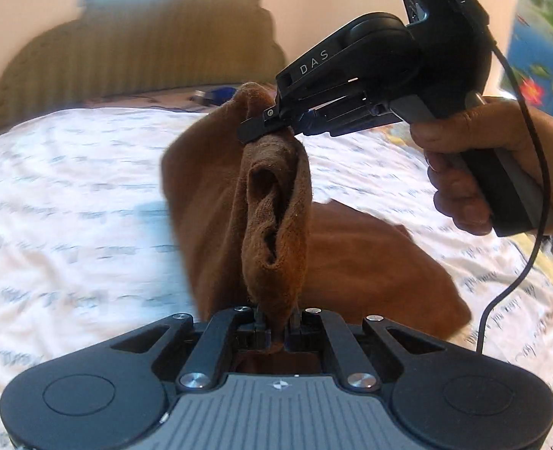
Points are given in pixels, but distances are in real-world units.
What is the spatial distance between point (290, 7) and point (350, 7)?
473 mm

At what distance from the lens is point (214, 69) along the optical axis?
4.425 feet

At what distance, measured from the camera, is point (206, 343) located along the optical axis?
0.075m

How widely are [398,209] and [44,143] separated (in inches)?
24.20

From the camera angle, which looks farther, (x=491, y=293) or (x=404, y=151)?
(x=404, y=151)

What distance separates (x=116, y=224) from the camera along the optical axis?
0.862 ft

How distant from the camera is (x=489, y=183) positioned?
12.8cm

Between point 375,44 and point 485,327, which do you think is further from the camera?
point 485,327

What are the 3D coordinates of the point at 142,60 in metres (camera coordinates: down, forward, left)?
(-0.680, 0.931, 0.549)

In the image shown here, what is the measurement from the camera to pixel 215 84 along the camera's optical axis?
4.647ft

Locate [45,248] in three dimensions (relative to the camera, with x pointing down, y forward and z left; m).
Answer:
(0.021, 0.203, 0.218)

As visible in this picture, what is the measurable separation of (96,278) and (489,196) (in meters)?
0.289

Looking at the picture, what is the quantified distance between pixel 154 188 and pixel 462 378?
1.189 ft

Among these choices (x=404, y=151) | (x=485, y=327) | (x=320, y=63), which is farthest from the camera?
(x=404, y=151)

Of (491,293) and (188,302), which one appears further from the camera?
(491,293)

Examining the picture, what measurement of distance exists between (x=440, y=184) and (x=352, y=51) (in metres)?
0.091

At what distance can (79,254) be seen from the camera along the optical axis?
8.42 inches

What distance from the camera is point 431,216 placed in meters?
0.445

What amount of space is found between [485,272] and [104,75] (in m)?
1.238

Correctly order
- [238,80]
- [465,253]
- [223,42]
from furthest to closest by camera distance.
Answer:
[238,80] → [223,42] → [465,253]

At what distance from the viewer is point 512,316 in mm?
267

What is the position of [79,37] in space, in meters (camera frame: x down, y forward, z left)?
(-0.643, 0.632, 0.671)

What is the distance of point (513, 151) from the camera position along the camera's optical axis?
4.34 inches
